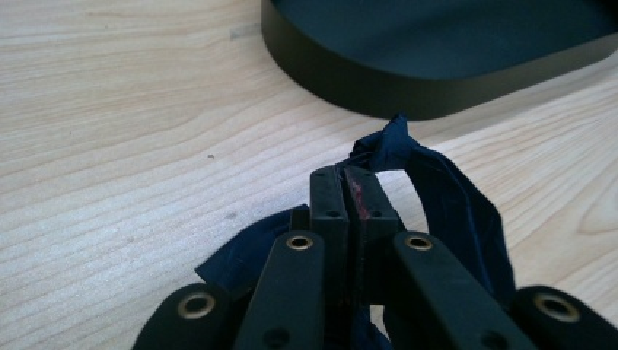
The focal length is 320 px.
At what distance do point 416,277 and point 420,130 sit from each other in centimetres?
12.2

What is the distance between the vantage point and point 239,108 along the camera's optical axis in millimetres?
159

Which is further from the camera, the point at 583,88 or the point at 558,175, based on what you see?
the point at 583,88

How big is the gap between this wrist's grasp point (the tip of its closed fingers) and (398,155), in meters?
0.027

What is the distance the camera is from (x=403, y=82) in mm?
145

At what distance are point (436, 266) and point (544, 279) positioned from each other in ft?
0.340

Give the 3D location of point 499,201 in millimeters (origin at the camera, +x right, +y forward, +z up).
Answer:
(90, 150, -13)

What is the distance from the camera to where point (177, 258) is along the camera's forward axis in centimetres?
11.7

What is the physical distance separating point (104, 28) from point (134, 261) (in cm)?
13.9

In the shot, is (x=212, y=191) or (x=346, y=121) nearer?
(x=212, y=191)

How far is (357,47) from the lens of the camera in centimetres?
19.3

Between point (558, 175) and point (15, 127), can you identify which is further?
point (558, 175)

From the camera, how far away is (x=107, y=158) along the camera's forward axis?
135mm

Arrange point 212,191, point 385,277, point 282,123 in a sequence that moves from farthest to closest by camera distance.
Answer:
point 282,123 → point 212,191 → point 385,277

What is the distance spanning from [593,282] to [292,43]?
173mm

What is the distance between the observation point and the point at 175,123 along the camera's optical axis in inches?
5.87

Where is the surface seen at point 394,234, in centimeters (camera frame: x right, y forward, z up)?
(2.1, 7.7, -1.4)

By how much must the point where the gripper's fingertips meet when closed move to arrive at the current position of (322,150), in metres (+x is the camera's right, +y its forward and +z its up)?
(-0.003, 0.038, 0.019)

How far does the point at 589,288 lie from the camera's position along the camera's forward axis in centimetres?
13.2

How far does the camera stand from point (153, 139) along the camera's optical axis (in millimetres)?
143

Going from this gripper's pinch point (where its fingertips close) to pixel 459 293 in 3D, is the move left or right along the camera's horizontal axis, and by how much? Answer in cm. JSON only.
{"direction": "right", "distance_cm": 1.7}

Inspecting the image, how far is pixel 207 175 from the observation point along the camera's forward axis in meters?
0.137

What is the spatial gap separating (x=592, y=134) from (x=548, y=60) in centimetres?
5.2

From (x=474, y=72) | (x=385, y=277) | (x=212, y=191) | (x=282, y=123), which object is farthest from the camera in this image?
(x=474, y=72)

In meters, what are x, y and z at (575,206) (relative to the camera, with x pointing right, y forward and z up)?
(0.131, 0.154, -0.015)

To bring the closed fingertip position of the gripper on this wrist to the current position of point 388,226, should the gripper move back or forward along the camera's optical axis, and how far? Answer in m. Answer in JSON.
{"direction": "back", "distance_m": 0.037}

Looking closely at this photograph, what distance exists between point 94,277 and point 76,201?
3.3cm
